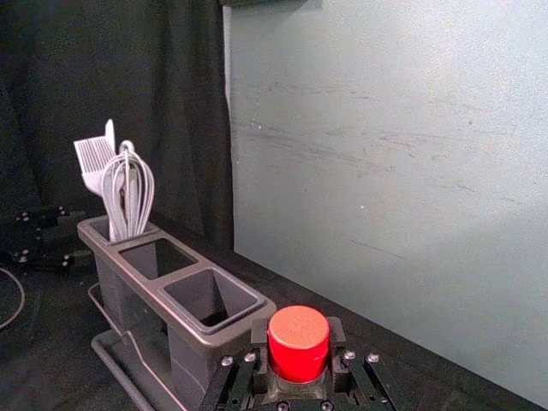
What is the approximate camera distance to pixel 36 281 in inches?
20.04

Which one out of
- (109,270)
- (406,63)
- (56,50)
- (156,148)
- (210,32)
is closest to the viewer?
(109,270)

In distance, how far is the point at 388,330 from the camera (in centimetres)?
44.4

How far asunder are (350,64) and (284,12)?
21.0 cm

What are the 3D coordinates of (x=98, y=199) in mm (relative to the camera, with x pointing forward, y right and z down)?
(852, -445, -19)

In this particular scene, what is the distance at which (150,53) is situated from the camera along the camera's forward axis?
32.31 inches

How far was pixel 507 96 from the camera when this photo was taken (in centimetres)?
53.5

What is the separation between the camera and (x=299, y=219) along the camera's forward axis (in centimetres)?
89.3

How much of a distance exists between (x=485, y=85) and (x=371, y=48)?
21.8 centimetres

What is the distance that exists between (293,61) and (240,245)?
0.576 meters

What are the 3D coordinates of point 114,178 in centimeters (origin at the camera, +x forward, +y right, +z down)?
(29.3, -13.9, -2.4)

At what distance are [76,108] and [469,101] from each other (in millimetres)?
818

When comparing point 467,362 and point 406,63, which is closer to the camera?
point 406,63

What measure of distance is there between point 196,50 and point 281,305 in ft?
2.270

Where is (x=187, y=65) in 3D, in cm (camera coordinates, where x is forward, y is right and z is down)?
(87.1, -22.2, -36.6)

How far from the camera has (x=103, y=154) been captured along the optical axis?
0.318 m

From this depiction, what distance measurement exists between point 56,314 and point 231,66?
72.1 cm

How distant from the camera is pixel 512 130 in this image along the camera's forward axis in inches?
21.29

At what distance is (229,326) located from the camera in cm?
21.0

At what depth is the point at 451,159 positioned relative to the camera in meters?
0.613

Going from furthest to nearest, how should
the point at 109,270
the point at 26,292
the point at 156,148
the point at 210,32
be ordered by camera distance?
the point at 156,148, the point at 210,32, the point at 26,292, the point at 109,270

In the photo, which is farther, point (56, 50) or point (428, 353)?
point (56, 50)

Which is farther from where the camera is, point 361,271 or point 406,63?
point 361,271
